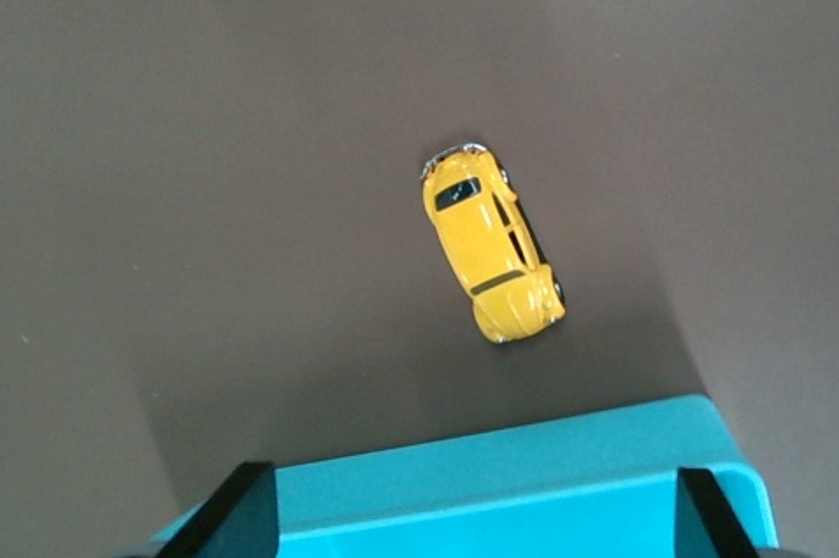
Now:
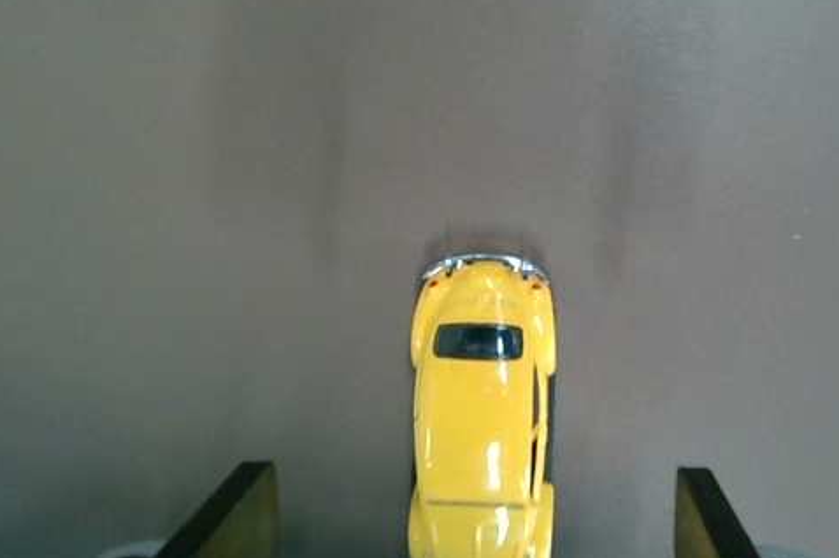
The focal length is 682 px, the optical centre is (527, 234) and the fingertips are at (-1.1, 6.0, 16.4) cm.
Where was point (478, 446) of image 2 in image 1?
[481, 248]
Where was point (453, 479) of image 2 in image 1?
[477, 271]
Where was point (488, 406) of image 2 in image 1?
[473, 222]
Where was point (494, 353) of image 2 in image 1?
[465, 195]
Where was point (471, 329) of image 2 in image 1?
[450, 189]
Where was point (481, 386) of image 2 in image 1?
[468, 215]
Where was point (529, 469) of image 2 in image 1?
[514, 248]
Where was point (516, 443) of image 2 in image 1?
[500, 236]
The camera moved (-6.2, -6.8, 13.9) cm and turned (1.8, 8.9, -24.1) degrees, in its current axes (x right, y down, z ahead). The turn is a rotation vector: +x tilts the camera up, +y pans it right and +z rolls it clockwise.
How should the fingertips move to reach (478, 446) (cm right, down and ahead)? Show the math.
Match in image 1: (481, 248)
Lens distortion: small
With the camera's turn undone = (481, 248) rotated by (-1.8, -8.9, 24.1) degrees = (369, 227)
Shift in y = 227 - 446 = -219 px
Pixels from centre = 227 - 234 = -7 px
Depth = (focal length * move down - pixels from centre * move ahead) / shift = (682 * (-6.8) - (-7) * 13.9) / (-219) = (-4637.6 - (-97.3)) / (-219) = -4540.3 / (-219) = 20.7 cm
Right of the camera = (x - centre x) * depth / focal length = (478 - 527) * 20.7 / 682 = -1.5 cm
Down from the camera = (y - centre y) * depth / focal length = (446 - 234) * 20.7 / 682 = 6.4 cm
Offset = (right, down, depth) - fingertips = (-1.5, 6.4, 20.7) - (-1.1, 6.0, 16.4) = (-0.4, 0.4, 4.3) cm
Between the fingers? no
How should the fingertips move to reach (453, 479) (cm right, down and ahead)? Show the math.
Match in image 1: (477, 271)
Lens distortion: small
With the camera's turn undone = (477, 271) rotated by (-1.8, -8.9, 24.1) degrees = (356, 246)
Shift in y = 246 - 479 = -233 px
Pixels from centre = 246 - 234 = 12 px
Depth = (focal length * move down - pixels from centre * move ahead) / shift = (682 * (-6.8) - 12 * 13.9) / (-233) = (-4637.6 - 166.8) / (-233) = -4804.4 / (-233) = 20.6 cm
Right of the camera = (x - centre x) * depth / focal length = (453 - 527) * 20.6 / 682 = -2.2 cm
Down from the camera = (y - centre y) * depth / focal length = (479 - 234) * 20.6 / 682 = 7.4 cm
Offset = (right, down, depth) - fingertips = (-2.2, 7.4, 20.6) - (-1.1, 6.0, 16.4) = (-1.1, 1.4, 4.2) cm
Between the fingers? no
